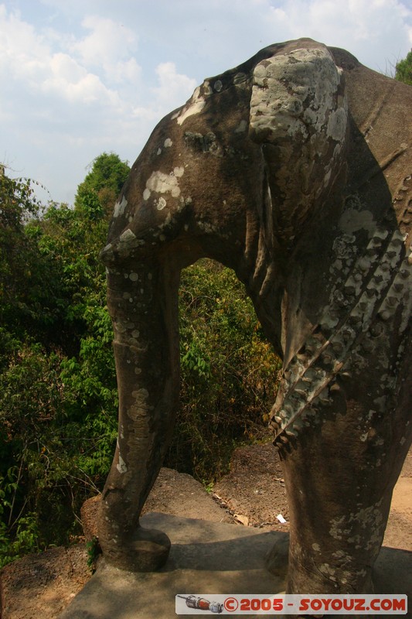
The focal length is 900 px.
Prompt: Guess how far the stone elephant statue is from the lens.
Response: 3.09 m

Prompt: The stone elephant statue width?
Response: 1.03 m

